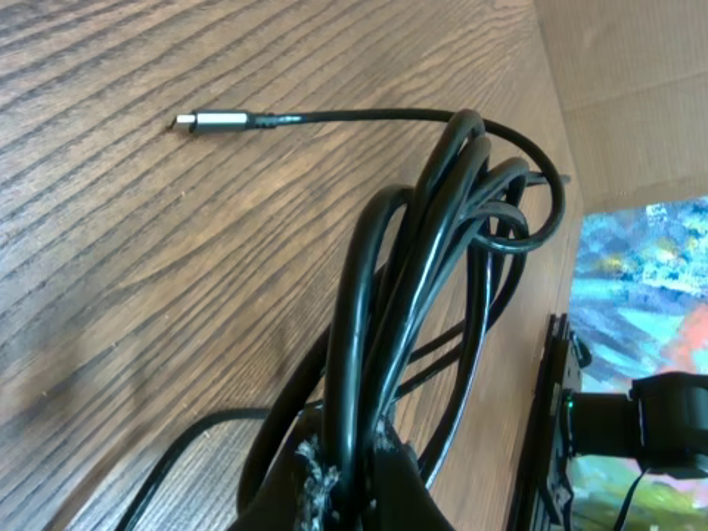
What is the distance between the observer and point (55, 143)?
14.9 centimetres

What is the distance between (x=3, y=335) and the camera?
132 mm

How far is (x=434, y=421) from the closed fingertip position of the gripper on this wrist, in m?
0.251

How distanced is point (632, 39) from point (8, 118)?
2.842 feet

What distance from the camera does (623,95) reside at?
792mm

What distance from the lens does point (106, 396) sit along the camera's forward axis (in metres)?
0.152

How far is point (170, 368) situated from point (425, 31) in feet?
1.138

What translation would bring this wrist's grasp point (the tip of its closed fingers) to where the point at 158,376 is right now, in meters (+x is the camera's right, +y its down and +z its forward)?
(-0.068, 0.005, 0.073)

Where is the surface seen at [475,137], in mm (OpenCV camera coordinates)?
(26, -27, 101)

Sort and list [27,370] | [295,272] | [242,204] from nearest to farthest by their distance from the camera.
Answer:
[27,370], [242,204], [295,272]

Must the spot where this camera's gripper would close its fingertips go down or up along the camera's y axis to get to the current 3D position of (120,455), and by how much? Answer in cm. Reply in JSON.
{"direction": "down", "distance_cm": 2.7}

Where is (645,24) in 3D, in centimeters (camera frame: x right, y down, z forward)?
(44.6, -36.9, 72.6)

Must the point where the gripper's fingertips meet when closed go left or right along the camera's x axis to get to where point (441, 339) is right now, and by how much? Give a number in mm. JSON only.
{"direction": "right", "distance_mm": 63}

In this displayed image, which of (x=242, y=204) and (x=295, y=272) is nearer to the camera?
(x=242, y=204)

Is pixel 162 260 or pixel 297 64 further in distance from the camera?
pixel 297 64

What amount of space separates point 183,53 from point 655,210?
95.3cm

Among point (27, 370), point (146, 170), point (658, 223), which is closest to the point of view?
point (27, 370)

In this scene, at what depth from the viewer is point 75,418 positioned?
144 millimetres

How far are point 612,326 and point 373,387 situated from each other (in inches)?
45.72

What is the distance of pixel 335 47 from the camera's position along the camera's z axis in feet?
0.934

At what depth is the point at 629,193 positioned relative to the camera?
2.911 feet

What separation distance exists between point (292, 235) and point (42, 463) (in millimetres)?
135

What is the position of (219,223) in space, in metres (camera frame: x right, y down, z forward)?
(-0.056, -0.017, 0.198)

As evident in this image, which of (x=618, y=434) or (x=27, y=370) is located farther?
(x=618, y=434)

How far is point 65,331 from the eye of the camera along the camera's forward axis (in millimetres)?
145

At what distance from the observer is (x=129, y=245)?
165 millimetres
